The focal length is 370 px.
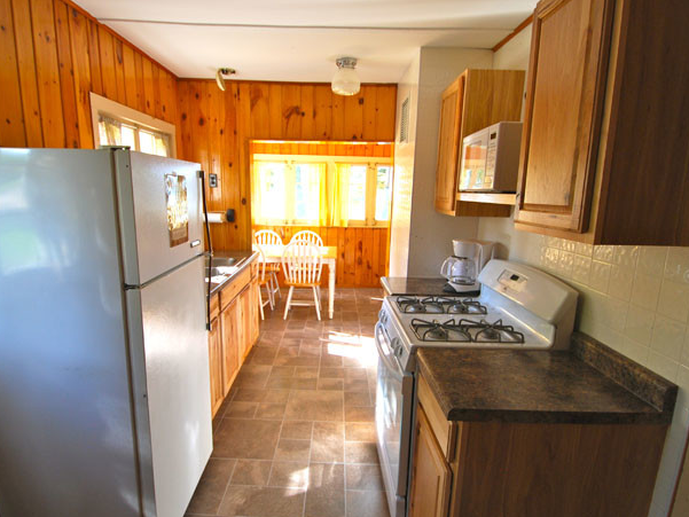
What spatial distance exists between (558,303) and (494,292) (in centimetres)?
47

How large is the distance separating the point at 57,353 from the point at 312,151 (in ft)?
15.5

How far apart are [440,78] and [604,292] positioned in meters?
1.90

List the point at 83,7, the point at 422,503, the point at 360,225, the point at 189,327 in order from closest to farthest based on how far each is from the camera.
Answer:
the point at 422,503, the point at 189,327, the point at 83,7, the point at 360,225

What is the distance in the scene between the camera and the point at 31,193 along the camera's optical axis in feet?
3.70

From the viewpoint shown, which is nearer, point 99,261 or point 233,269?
point 99,261

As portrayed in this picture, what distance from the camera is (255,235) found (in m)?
5.13

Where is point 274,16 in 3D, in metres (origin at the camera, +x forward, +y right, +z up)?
(2.21, -0.43, 1.45)

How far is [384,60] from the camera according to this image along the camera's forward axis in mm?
2996

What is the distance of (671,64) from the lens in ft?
3.19

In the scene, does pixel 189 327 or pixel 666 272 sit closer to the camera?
pixel 666 272

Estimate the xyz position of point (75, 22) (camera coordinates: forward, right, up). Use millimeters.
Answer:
(2030, -1534, 1339)

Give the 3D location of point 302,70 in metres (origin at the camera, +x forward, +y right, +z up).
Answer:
(3.33, -0.39, 1.69)

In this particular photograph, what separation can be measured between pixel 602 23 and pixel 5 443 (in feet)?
7.61

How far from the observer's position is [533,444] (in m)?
1.10

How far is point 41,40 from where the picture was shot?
1775 millimetres

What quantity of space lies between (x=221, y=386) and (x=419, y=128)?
226cm

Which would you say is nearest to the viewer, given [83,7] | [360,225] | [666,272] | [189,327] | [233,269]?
[666,272]

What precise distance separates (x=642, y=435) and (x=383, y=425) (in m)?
1.11

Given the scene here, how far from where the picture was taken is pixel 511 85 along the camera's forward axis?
2.09 meters

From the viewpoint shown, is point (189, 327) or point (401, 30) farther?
point (401, 30)

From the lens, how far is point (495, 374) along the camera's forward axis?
4.22 ft

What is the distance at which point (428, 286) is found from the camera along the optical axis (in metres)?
2.43
